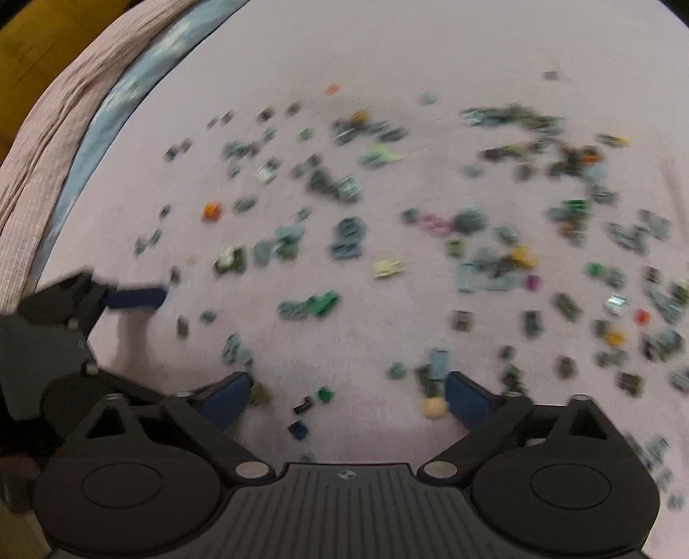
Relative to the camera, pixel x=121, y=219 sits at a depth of 33 cm.
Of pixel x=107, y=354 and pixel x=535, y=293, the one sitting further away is pixel x=107, y=354.
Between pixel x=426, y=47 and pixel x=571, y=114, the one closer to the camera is pixel x=571, y=114.
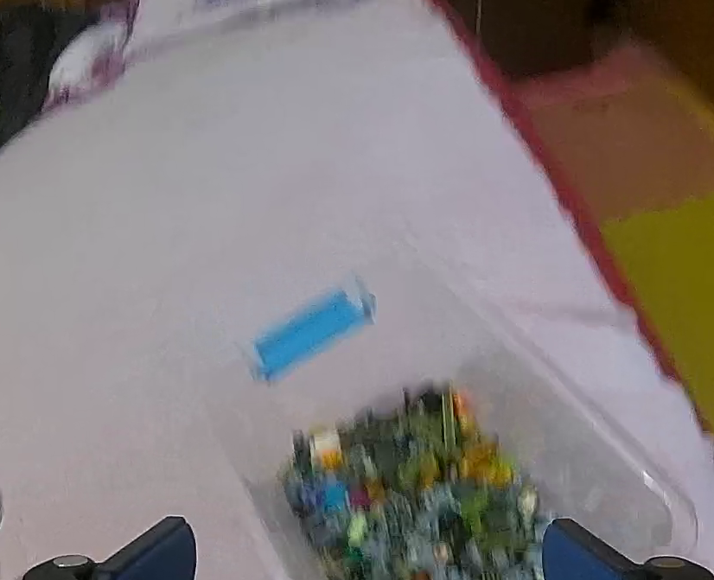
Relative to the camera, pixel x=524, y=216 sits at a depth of 69 cm.
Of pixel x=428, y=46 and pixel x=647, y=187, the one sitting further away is pixel x=647, y=187.
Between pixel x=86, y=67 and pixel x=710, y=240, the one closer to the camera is pixel x=710, y=240.
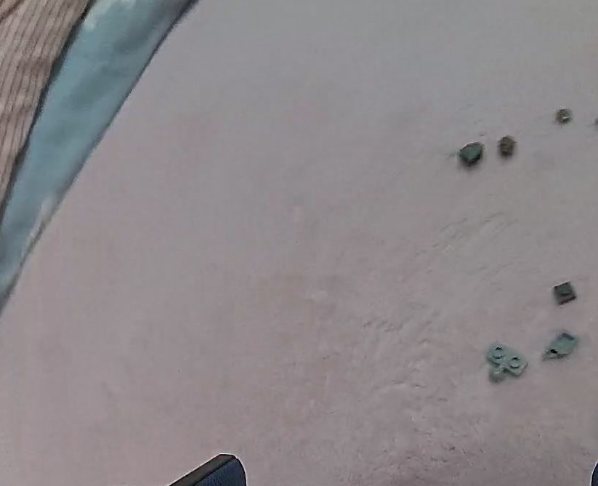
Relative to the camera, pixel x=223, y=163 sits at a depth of 33 cm.
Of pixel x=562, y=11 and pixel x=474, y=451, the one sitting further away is pixel x=562, y=11.
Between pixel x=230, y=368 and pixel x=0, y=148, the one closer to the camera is pixel x=230, y=368.
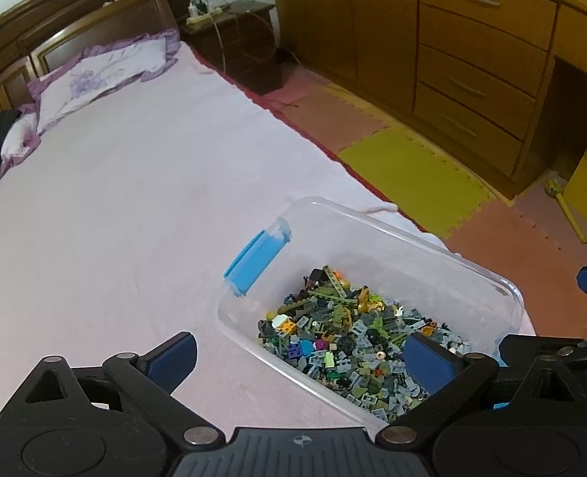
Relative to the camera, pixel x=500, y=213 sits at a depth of 110 cm.
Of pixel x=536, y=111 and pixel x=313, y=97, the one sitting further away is pixel x=313, y=97.
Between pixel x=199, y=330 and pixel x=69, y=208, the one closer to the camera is pixel x=199, y=330.
